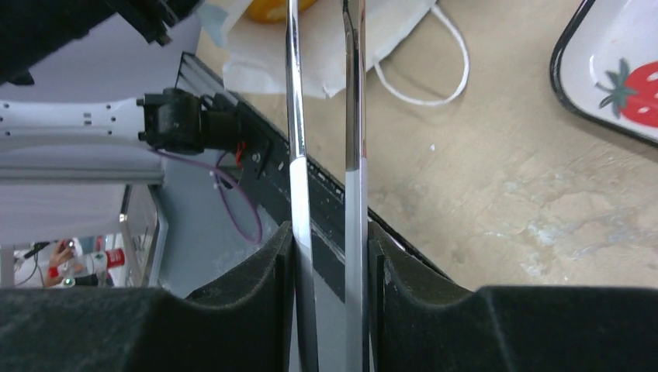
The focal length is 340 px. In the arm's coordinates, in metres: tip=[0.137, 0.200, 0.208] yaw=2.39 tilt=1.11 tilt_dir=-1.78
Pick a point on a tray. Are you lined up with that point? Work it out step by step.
Tray: pixel (604, 61)
Where the gripper would land, going straight down: (499, 205)
Error right in the image ≈ 0.071 m
Error up in the image ≈ 0.105 m
Image right, in the arm's axes = (cos(yaw), sin(yaw)) = (cos(2.39), sin(2.39)) = (-0.731, 0.683)
Image up, in the arm's axes = (-sin(yaw), cos(yaw)) = (-0.683, -0.731)
Move = error right × image right + error up × image up = 0.071 × (-0.731, 0.683) + 0.105 × (-0.683, -0.731) = (-0.124, -0.028) m
Goal = tip + move = (0.137, 0.200) + (-0.124, -0.028) = (0.013, 0.172) m
Length of the move = √((-0.124)² + (-0.028)²) = 0.127 m
Lined up (within 0.02 m)? 0.127 ≥ 0.02, so no
